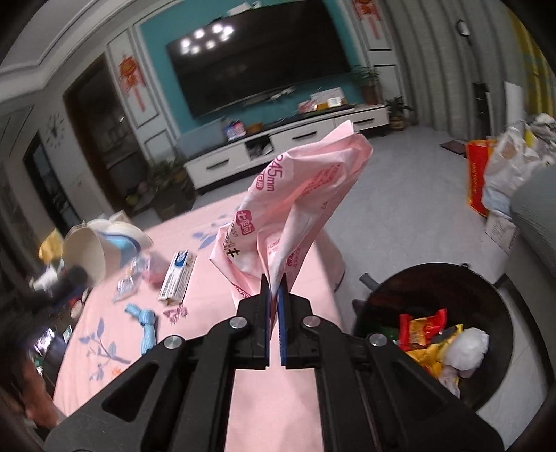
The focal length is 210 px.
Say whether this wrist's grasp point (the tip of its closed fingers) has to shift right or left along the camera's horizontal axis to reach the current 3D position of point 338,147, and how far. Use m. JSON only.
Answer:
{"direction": "right", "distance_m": 0.032}

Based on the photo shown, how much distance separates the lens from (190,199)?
192.7cm

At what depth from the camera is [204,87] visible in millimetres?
1697

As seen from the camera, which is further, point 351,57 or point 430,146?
point 351,57

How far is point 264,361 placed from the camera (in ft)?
0.21

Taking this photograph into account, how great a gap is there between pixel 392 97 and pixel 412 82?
348 mm

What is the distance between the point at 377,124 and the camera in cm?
180.5

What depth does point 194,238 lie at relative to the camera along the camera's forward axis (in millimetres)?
529

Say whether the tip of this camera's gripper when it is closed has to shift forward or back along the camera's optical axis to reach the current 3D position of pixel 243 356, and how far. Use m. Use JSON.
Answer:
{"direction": "back", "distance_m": 0.064}

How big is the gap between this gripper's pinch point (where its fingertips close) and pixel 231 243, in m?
0.04

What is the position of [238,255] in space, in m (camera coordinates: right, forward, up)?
(-0.023, 0.133, -0.019)

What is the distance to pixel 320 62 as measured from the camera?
1646 millimetres

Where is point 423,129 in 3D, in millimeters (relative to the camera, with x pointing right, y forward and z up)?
(1677, 1808, 1087)

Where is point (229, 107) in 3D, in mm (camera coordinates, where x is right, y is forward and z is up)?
(-462, 1877, 1185)

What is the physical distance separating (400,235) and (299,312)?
942mm

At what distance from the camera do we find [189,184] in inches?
76.87

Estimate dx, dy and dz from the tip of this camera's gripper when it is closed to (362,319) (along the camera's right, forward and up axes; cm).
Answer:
(10.6, 10.1, -7.8)

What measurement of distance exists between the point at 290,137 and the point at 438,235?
58.58 inches

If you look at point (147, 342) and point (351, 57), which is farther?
point (351, 57)

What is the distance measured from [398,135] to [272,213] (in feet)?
7.74

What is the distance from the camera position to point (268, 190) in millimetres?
108

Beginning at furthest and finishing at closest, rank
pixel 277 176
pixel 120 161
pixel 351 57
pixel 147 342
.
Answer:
pixel 120 161 > pixel 351 57 > pixel 147 342 > pixel 277 176

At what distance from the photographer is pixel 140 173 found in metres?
2.90

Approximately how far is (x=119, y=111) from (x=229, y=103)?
5.270 feet

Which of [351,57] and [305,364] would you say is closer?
[305,364]

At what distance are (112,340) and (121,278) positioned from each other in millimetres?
230

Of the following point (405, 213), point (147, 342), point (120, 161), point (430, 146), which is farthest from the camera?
point (120, 161)
